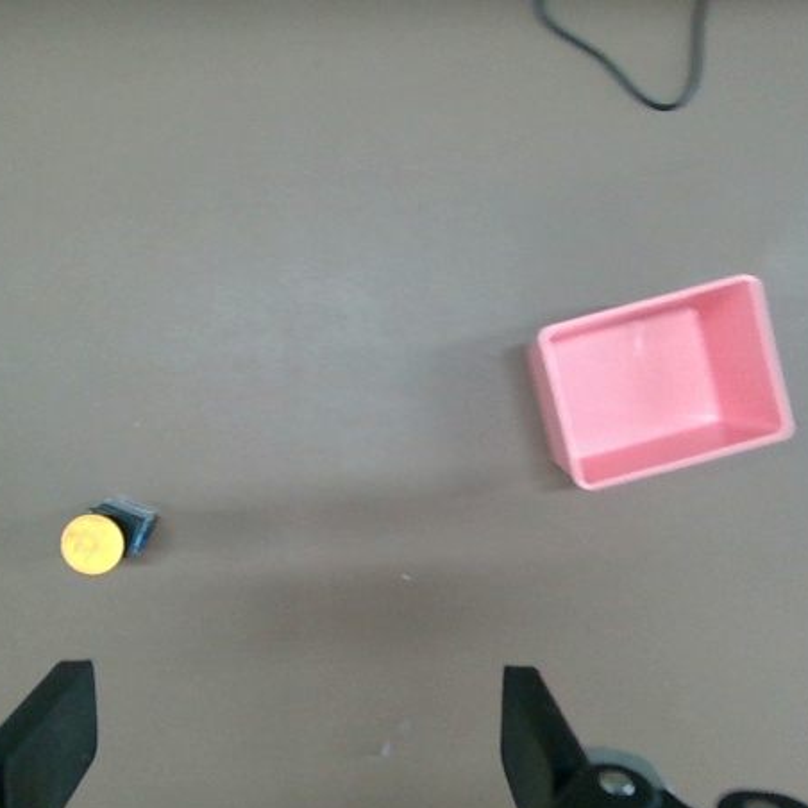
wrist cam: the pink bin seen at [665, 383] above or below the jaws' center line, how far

5.5 cm up.

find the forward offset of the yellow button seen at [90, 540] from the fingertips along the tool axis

27.0 cm.

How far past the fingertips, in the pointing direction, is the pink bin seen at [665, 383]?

35.3 cm.

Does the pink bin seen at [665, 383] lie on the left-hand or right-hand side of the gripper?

Right.

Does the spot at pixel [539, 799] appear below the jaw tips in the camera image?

Yes.

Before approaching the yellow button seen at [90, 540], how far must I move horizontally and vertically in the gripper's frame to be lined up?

15.1 cm left, then 4.0 cm down.

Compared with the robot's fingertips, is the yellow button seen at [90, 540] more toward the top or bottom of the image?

Top.

